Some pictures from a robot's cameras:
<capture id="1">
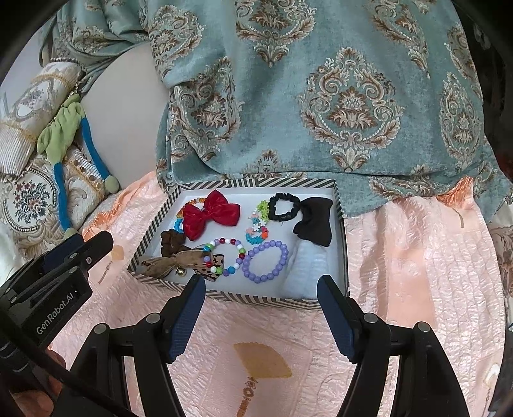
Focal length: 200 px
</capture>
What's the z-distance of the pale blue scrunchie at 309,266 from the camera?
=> 22.4 cm
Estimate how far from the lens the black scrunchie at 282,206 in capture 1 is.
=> 35.3 cm
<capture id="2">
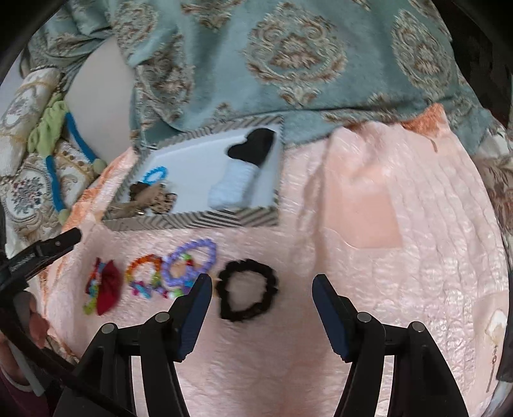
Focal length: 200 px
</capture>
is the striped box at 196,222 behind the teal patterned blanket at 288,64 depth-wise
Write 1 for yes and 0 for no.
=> 0
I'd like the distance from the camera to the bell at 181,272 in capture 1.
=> 28.2 cm
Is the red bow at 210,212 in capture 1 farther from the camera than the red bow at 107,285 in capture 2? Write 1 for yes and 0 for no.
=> 1
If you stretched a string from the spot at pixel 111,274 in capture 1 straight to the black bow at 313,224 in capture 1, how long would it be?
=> 39.3 cm
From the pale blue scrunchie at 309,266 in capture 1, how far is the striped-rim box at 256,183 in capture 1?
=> 20.6 cm
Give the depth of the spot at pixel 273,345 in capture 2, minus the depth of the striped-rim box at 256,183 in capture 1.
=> -22.7 cm
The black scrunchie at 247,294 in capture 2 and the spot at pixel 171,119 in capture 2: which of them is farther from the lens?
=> the spot at pixel 171,119 in capture 2
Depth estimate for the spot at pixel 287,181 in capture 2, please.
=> 26.7 cm
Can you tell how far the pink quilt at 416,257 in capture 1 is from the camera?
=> 22.8 cm
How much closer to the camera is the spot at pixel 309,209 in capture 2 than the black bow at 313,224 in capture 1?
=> 3.6 cm
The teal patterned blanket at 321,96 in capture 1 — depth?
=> 30.4 cm
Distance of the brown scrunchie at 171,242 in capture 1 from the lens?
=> 31.0 cm
